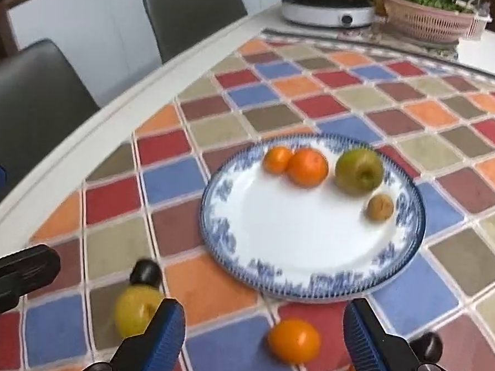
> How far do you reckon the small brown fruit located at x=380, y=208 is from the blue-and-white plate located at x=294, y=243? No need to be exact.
Between the small brown fruit located at x=380, y=208 and the blue-and-white plate located at x=294, y=243, the distance is 0.09 metres.
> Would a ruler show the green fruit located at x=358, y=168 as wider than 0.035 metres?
yes
